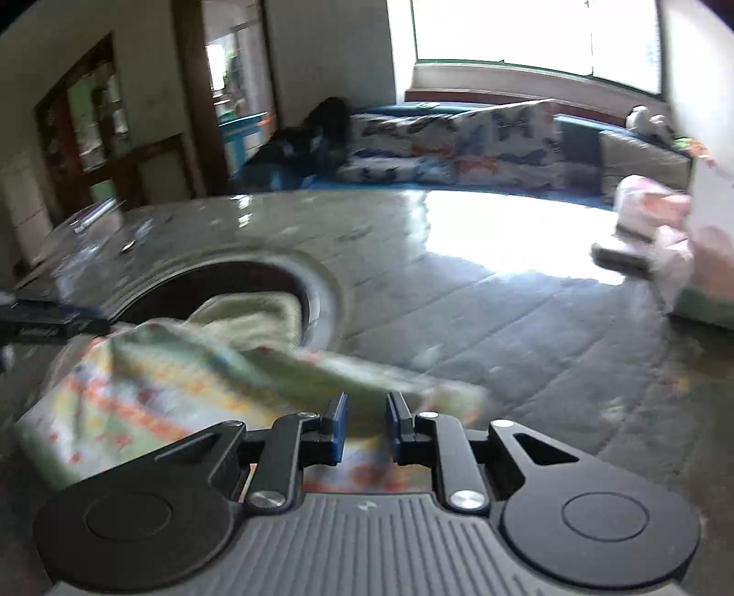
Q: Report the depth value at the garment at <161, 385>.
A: The depth is 18.8cm.
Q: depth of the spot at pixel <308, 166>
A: Its depth is about 144.7cm.
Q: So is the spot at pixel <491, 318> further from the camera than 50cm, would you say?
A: Nope.
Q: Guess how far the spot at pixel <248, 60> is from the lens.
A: Close to 314.7cm.
